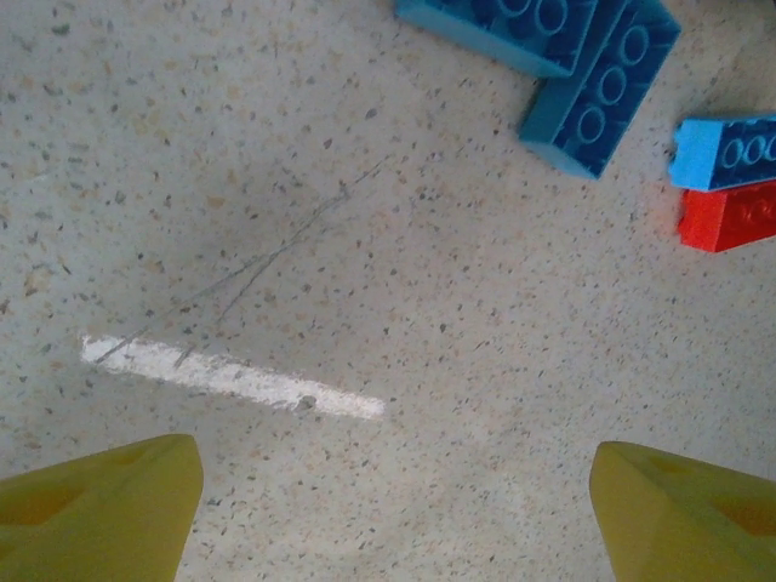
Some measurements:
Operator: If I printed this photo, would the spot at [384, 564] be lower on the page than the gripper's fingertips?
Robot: Yes.
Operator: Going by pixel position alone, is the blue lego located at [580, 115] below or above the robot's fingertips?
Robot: In the picture, the blue lego located at [580, 115] is above the robot's fingertips.
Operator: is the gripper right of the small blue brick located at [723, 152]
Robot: no
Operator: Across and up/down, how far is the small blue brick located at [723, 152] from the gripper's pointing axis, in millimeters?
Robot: It's 149 millimeters to the right and 32 millimeters up in the gripper's frame.
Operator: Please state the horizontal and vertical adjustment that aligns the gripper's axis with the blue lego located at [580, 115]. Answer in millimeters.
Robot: The in-plane displacement from the gripper axis to the blue lego located at [580, 115] amounts to 68 millimeters to the right and 51 millimeters up.
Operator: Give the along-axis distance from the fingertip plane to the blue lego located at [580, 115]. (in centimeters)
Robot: 12 centimeters in the pointing direction.
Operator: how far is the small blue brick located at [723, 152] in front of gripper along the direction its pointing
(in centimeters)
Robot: 15 centimeters.
